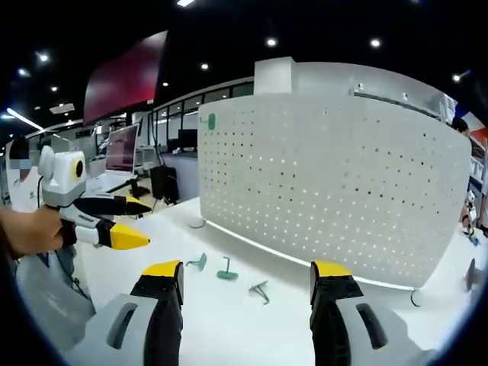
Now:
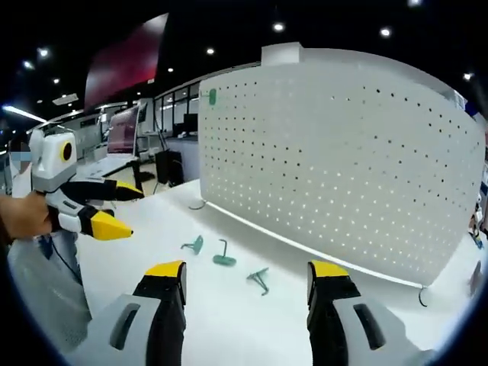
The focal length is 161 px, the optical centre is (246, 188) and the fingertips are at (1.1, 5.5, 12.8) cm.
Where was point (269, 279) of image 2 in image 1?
[270, 291]
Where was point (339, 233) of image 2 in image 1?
[331, 247]
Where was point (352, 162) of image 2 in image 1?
[342, 183]
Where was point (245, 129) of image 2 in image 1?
[243, 153]
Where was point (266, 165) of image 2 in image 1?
[263, 187]
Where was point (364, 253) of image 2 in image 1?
[354, 263]
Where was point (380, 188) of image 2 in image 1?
[366, 207]
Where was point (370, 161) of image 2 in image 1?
[358, 182]
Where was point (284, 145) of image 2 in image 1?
[279, 169]
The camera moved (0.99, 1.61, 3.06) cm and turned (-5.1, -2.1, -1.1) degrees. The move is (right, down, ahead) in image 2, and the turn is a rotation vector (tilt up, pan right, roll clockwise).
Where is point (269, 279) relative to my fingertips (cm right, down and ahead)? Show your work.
In image 1: (270, 291)
Lens distortion: too large to triangulate
Depth by eye ≈ 25.0 cm
Right of the camera ≈ 4.1 cm
Down from the camera ≈ 16.1 cm
Offset = (right, down, depth) - fingertips = (4.1, 16.1, 25.0) - (1.1, 5.5, 12.8) = (3.0, 10.6, 12.2) cm
Between the fingers? no
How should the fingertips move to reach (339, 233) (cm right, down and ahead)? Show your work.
In image 1: (331, 247)
Lens distortion: too large to triangulate
Depth by eye ≈ 26.2 cm
Right of the camera ≈ 17.7 cm
Down from the camera ≈ 8.6 cm
Offset = (right, down, depth) - fingertips = (17.7, 8.6, 26.2) - (1.1, 5.5, 12.8) = (16.6, 3.1, 13.4) cm
Between the fingers? no
